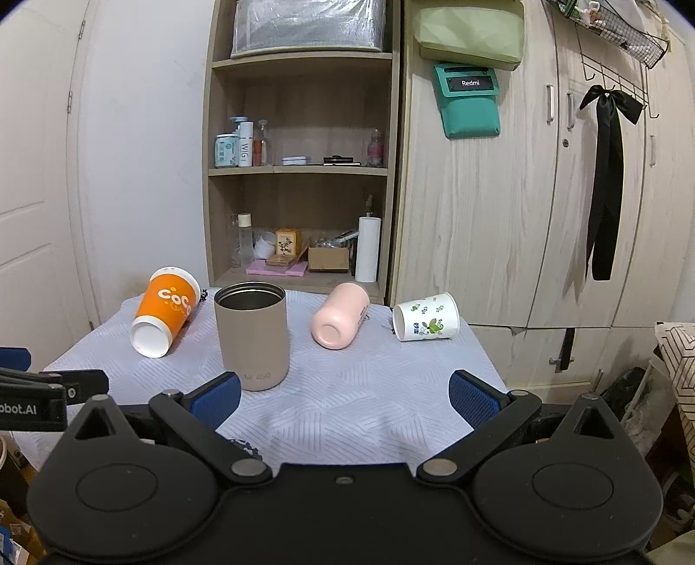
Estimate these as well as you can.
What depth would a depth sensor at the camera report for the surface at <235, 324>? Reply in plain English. The surface at <235, 324> sits about 29.1cm away.
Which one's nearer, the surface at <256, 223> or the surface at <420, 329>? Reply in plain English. The surface at <420, 329>.
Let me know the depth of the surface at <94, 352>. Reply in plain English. Roughly 35.0cm.
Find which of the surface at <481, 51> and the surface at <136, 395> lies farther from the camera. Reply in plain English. Looks like the surface at <481, 51>.
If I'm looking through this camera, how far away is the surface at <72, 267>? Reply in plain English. It's roughly 105.3cm from the lens.
